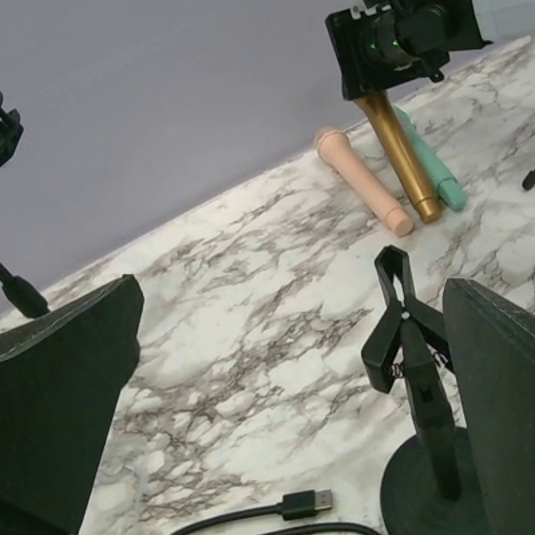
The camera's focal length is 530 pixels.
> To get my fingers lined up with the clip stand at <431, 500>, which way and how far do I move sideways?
Right 9.0 centimeters
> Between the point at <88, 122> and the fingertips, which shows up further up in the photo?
The point at <88, 122>
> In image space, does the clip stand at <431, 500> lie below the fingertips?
Yes
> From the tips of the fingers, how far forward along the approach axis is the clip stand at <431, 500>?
1.0 centimeters
